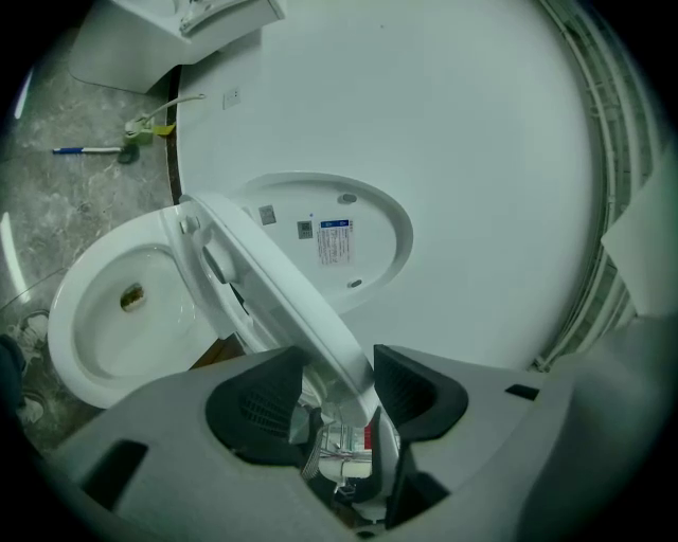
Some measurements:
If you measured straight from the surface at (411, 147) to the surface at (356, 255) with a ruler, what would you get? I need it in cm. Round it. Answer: 38 centimetres
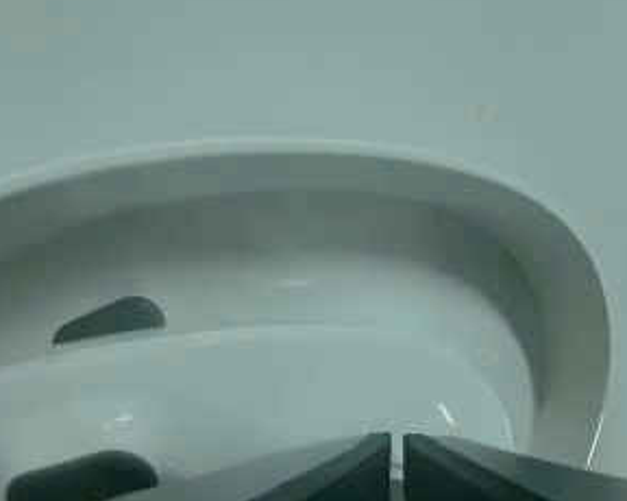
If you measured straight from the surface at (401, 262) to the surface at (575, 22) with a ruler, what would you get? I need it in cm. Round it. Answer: 17 centimetres
